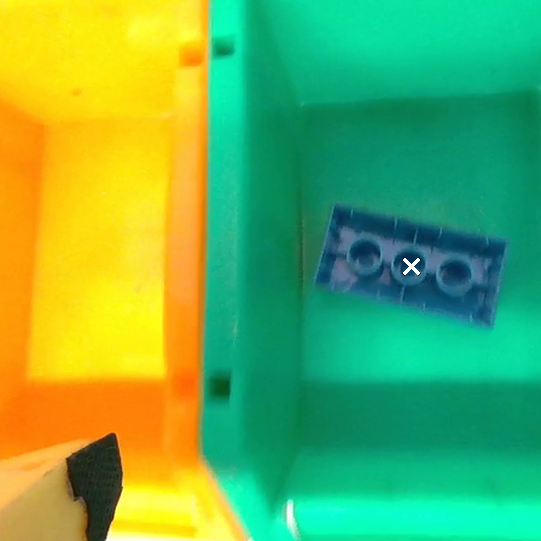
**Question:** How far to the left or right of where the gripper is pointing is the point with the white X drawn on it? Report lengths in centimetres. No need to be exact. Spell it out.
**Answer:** three centimetres to the right

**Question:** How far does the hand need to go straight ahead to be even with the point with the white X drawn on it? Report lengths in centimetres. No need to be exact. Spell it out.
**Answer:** nine centimetres

